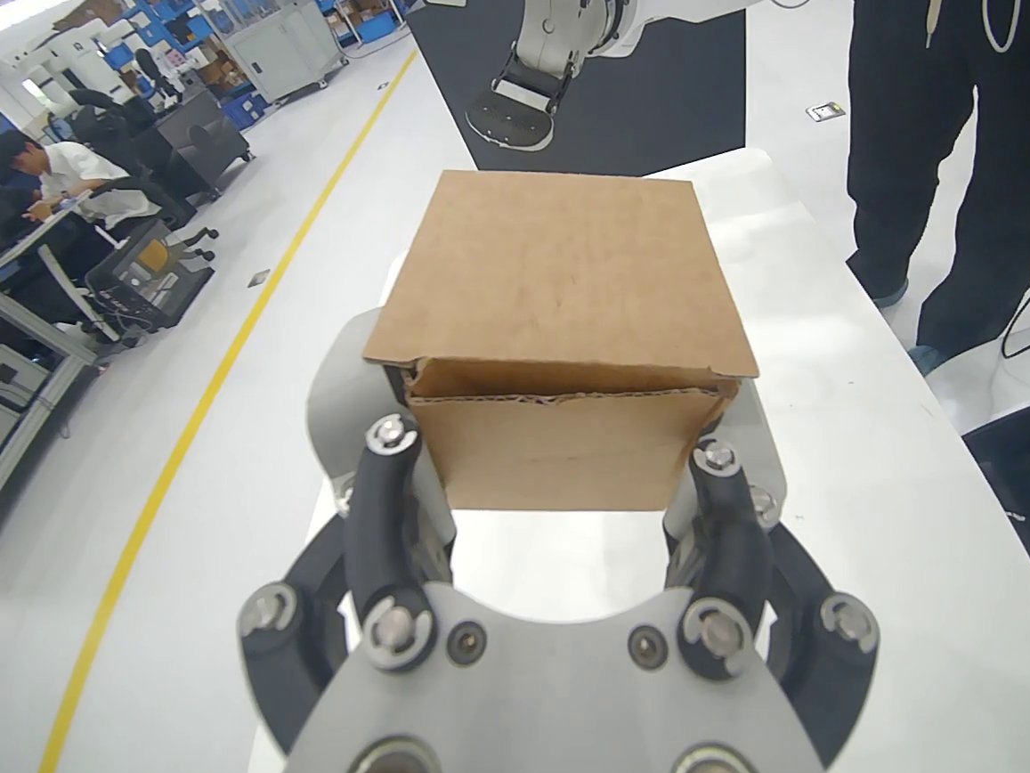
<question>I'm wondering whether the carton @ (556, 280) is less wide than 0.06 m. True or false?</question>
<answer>False</answer>
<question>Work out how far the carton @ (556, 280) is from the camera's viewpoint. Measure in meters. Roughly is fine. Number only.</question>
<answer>0.11</answer>
